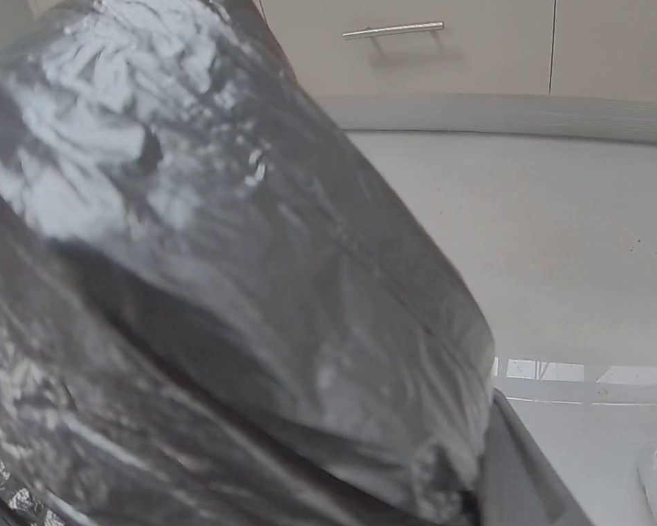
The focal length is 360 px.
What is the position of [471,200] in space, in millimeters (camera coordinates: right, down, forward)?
(206, -90, 482)

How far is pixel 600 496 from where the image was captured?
0.731 feet

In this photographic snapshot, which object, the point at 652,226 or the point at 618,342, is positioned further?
the point at 652,226

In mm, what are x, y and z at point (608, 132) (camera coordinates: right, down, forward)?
(465, -215, 444)

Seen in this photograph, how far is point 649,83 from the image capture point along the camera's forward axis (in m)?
0.312

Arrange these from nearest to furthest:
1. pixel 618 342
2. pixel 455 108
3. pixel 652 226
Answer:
1. pixel 618 342
2. pixel 652 226
3. pixel 455 108

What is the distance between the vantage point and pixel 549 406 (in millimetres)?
288

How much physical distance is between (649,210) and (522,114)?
0.260m

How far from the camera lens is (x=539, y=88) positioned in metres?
0.409

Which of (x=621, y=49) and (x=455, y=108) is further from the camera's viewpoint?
(x=455, y=108)

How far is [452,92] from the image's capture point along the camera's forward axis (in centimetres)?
48.1

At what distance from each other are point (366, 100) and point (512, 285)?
41.1cm

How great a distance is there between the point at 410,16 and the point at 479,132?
10.14 inches

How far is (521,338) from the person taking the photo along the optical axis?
1.113ft

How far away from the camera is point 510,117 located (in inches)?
19.97

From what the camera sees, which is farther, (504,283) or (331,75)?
(331,75)

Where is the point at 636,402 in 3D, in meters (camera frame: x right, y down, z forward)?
(0.278, 0.152, 0.249)

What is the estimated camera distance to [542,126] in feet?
1.637

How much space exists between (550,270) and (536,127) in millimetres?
296

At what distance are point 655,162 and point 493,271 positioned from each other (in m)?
0.363

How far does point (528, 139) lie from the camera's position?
0.527 m

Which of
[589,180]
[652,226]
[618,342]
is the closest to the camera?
[618,342]
